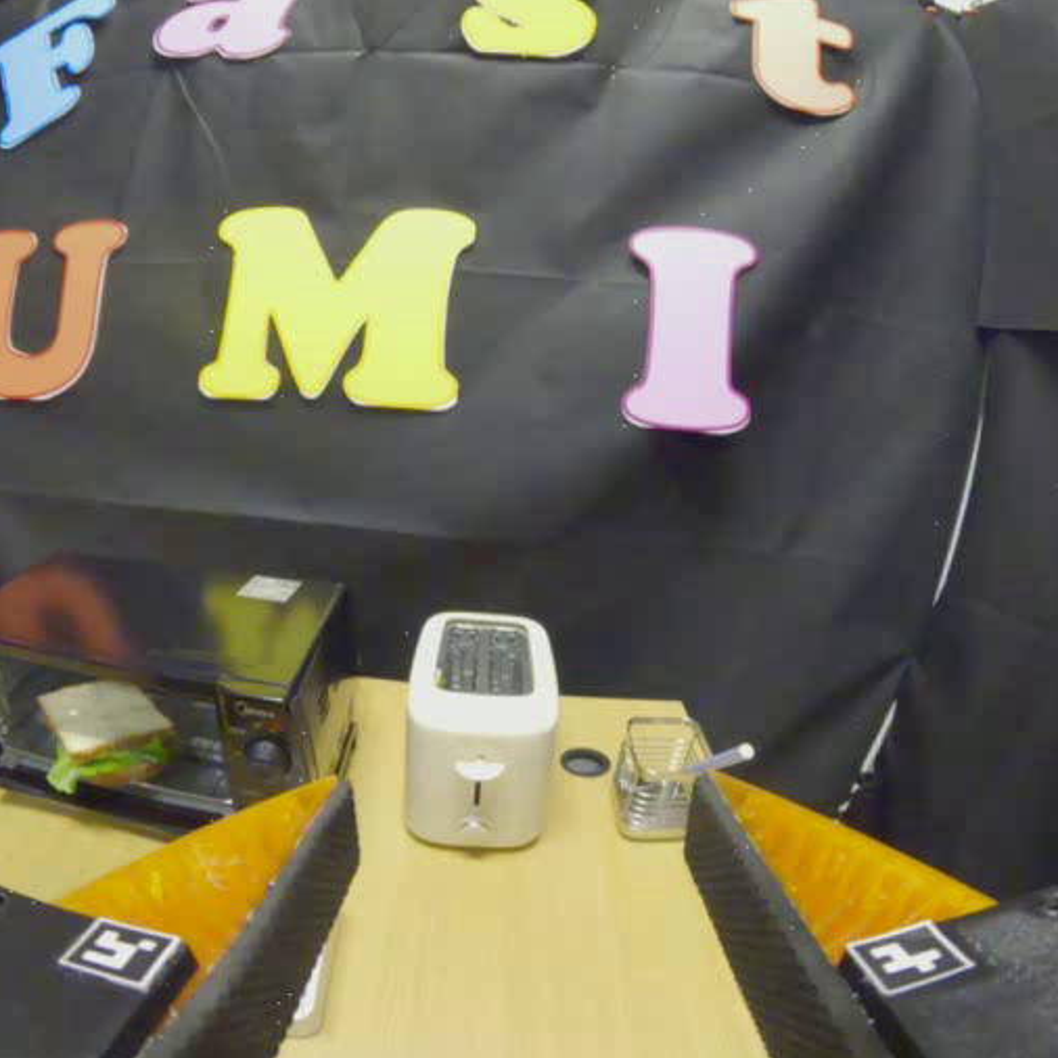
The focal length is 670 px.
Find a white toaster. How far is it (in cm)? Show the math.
Position in the image: (484, 699)
Edges: (409, 727), (555, 734)
Size in the image = sqrt((555 - 409)^2 + (734 - 727)^2) = 146 px
True size ≈ 11.6 cm
Distance from the camera = focal length * true size / size in the image = 670 * 11.6 / 146 = 53.2 cm
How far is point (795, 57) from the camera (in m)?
0.667
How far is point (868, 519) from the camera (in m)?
0.837
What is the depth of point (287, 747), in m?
0.446
